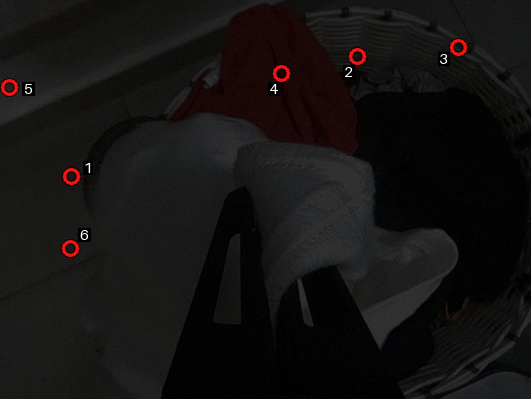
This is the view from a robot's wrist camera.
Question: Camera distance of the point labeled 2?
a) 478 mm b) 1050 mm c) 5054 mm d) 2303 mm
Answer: a

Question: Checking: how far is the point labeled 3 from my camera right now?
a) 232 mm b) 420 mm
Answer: b

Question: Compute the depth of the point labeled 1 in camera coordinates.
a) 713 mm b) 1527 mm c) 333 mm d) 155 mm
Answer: a

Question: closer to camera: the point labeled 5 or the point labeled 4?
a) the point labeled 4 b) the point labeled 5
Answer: a

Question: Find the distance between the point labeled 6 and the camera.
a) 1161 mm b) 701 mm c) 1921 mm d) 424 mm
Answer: b

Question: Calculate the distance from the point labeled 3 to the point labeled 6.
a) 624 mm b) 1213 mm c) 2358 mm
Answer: a

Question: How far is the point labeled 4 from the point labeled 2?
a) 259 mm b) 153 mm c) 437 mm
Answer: b

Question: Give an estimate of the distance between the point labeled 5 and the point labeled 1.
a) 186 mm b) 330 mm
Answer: a

